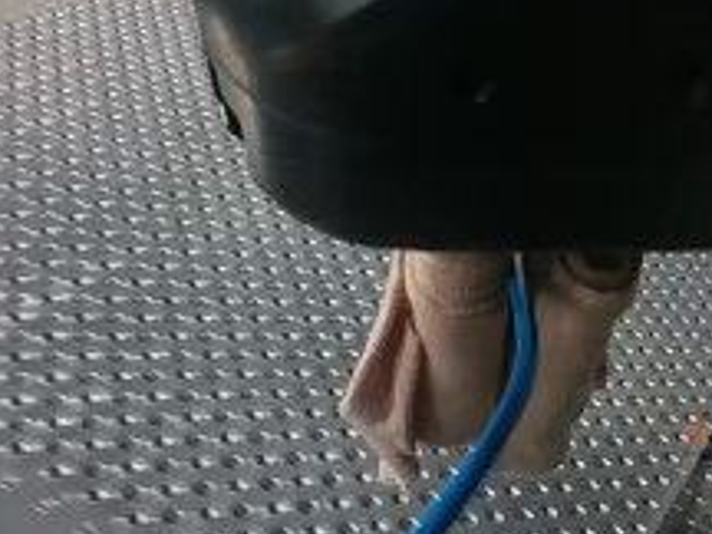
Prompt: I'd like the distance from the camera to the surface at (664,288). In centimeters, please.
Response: ~63.9 centimeters

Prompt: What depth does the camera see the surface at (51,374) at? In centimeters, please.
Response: ~46.3 centimeters

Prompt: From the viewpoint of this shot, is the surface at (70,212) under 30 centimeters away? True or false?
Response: False

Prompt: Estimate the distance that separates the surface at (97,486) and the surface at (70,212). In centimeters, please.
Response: ~20.0 centimeters

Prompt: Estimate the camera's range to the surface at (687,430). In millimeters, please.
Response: ~524 millimeters

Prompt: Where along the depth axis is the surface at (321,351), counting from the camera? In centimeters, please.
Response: ~51.5 centimeters

